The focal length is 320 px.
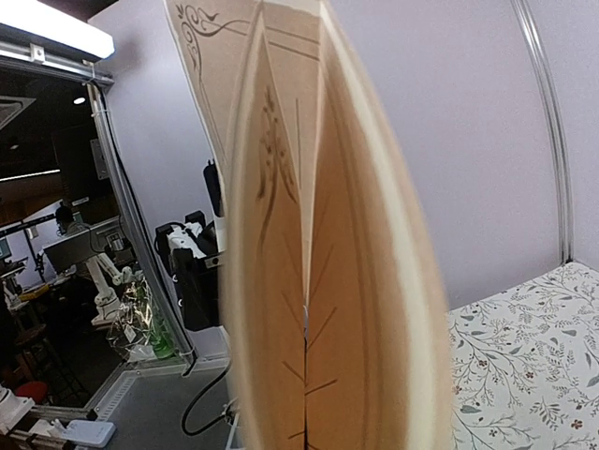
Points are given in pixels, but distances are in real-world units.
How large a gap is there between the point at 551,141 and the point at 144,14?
1012mm

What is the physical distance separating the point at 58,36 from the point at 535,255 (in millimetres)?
1140

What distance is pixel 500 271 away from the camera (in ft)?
2.219

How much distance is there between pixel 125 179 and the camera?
2.125ft

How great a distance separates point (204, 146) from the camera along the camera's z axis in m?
0.637

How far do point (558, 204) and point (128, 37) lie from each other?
1127mm

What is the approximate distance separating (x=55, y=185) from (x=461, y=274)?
4.936m

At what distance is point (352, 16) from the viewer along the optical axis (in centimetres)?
56.0

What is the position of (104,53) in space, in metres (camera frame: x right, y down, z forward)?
(-0.410, -0.353, 0.515)

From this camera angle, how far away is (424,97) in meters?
0.596

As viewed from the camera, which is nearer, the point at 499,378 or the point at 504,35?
the point at 499,378

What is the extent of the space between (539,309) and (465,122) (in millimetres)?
425

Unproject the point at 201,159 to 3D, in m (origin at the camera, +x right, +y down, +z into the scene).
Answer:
(-0.209, -0.134, 0.645)

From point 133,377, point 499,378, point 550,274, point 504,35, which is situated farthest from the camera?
point 133,377

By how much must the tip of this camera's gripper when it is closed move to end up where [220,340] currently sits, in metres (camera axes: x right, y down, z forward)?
(-0.201, 0.239, 0.649)

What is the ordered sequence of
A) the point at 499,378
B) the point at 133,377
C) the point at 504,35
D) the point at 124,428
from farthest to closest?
the point at 133,377 > the point at 504,35 > the point at 499,378 > the point at 124,428

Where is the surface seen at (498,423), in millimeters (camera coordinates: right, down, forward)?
(47, 48, 56)

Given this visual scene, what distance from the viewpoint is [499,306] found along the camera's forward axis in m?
0.584

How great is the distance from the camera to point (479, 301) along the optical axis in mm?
630

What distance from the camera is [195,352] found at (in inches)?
29.49

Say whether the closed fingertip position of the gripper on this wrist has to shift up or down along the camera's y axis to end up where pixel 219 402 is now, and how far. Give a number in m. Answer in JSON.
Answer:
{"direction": "down", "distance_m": 0.308}

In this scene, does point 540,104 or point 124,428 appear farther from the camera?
point 540,104

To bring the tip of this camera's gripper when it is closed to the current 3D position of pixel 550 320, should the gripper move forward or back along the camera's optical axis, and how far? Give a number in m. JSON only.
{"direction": "forward", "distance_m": 0.374}

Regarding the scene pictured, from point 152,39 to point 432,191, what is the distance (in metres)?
0.707

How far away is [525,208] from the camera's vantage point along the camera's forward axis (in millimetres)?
641

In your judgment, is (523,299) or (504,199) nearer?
(523,299)

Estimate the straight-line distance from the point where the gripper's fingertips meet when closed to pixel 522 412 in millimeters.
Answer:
442
